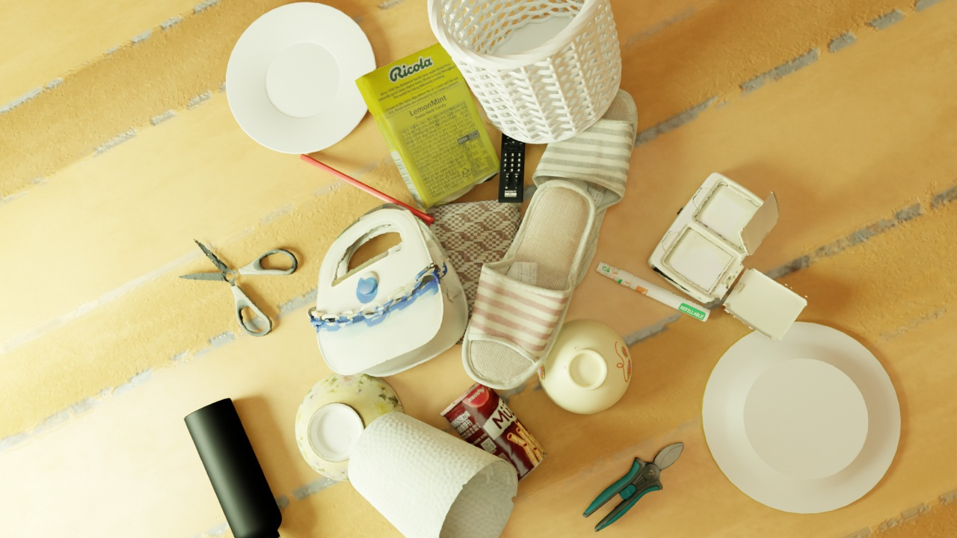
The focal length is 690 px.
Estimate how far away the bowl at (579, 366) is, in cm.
82.5
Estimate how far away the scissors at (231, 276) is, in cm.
91.3
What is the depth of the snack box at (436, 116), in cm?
84.9
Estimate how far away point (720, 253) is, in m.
0.753
